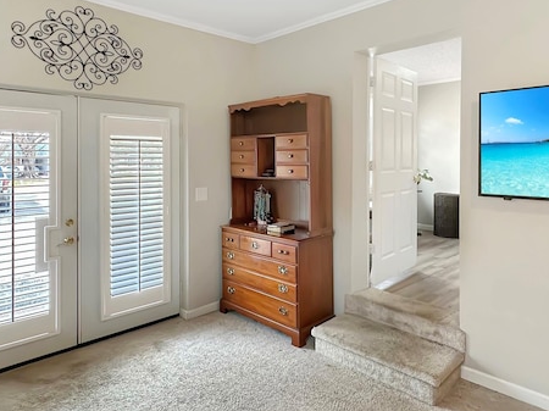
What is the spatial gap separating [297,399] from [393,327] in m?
1.04

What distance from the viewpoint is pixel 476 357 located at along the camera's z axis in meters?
2.78

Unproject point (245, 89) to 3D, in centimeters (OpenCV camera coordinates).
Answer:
(-30, -120, 429)

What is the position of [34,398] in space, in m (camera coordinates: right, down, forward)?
(-1.51, 1.22, 2.61)

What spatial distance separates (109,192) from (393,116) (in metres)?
2.74

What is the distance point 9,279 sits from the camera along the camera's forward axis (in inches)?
114

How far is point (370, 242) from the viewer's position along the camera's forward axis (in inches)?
150

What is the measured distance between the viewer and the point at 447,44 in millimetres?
4331

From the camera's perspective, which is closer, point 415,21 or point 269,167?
point 415,21

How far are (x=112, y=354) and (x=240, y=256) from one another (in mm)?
1329

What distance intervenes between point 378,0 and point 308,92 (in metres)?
0.94

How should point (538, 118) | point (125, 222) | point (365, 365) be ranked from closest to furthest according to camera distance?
point (538, 118) < point (365, 365) < point (125, 222)

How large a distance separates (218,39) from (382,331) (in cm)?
303

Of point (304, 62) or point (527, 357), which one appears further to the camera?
point (304, 62)

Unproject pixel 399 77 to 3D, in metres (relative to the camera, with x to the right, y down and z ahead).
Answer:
(1.27, -1.30, 4.20)

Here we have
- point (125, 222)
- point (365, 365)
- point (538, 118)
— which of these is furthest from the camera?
point (125, 222)

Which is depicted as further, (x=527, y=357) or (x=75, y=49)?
(x=75, y=49)

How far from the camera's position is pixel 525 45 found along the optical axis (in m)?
2.48

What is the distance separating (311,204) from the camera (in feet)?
11.4

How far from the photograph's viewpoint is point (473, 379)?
9.11ft

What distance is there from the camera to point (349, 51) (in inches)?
135

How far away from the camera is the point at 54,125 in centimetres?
306

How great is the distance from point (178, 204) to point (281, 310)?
1356mm
